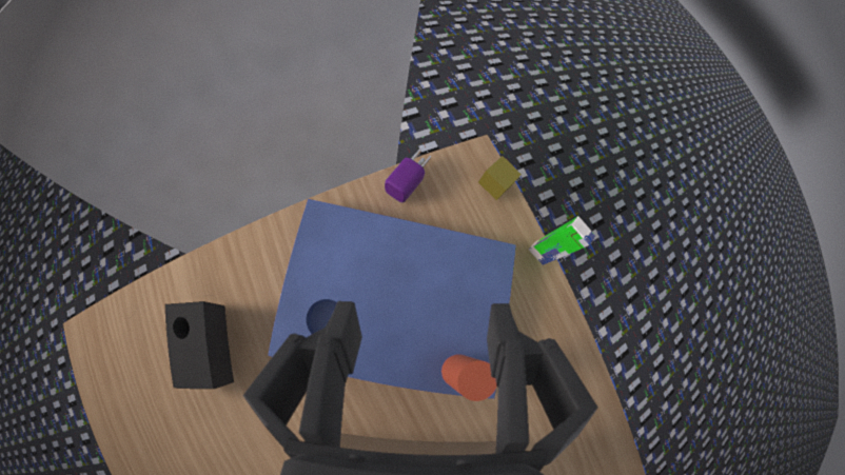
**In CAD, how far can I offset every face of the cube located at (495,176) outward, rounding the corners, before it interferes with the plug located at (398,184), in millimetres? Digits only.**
57

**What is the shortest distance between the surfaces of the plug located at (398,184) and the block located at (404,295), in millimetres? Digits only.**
24

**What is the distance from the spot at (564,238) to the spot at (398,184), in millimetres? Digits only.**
159

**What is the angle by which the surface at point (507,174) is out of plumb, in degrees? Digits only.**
90

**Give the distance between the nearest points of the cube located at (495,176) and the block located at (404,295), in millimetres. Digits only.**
53

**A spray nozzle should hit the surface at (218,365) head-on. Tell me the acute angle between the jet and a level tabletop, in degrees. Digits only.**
0

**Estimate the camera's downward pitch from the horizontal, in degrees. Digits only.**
73

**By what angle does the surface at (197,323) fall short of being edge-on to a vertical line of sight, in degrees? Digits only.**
90

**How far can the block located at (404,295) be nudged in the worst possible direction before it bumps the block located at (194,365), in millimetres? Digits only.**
50

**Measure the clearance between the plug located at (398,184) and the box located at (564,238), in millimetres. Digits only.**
133

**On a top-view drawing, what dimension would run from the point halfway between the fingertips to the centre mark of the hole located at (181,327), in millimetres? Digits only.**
202

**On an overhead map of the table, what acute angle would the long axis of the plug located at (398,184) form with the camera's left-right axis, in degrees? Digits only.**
56

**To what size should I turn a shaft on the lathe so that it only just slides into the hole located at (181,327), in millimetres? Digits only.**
20

